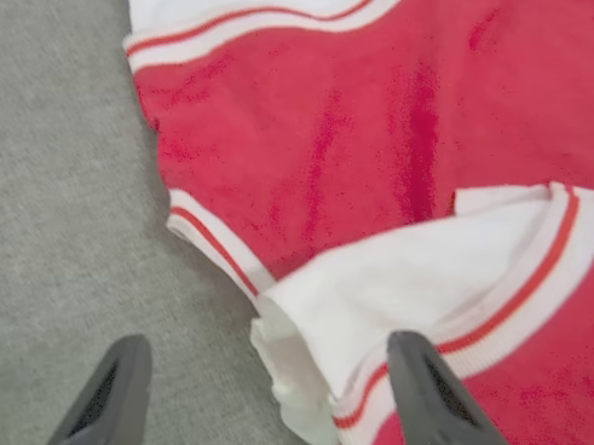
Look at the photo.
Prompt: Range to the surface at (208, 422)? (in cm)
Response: 17.5 centimetres or so.

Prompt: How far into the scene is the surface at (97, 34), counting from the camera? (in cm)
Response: Around 25.0 centimetres.

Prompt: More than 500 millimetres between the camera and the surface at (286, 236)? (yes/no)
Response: no

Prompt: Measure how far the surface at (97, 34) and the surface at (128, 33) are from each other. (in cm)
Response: Estimated: 1.3 centimetres.

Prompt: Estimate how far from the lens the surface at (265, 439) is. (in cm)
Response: 17.7 centimetres, roughly.

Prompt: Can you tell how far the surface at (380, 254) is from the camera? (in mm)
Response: Approximately 166 millimetres.

